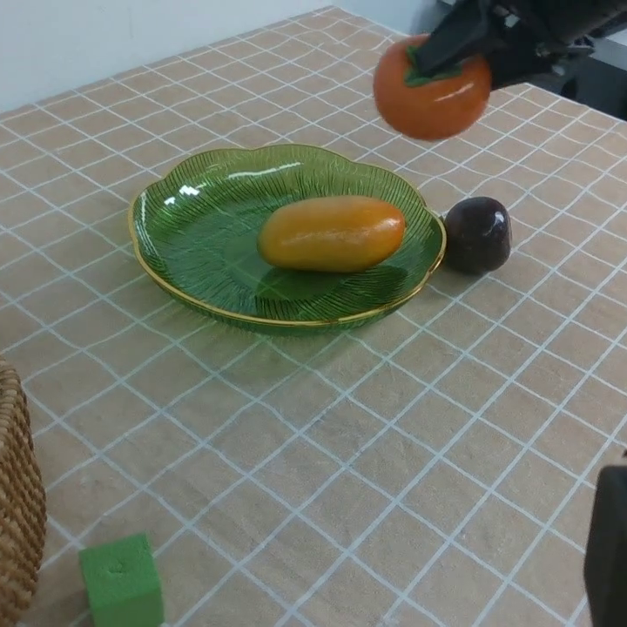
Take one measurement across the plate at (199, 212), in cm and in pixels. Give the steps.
True span ≈ 24.7 cm
Edges: (134, 251), (443, 226)
Apparent span = √((443 − 134)² + (251 − 226)²) = 310 px
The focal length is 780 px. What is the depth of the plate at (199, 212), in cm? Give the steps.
Depth = focal length × true span ÷ apparent span = 780 × 24.7 ÷ 310 = 62.1 cm
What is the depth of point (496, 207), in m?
0.65
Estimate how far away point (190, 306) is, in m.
0.57
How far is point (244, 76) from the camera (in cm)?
94.4
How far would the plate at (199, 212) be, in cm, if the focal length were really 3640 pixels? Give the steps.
Depth = focal length × true span ÷ apparent span = 3640 × 24.7 ÷ 310 = 290.0 cm
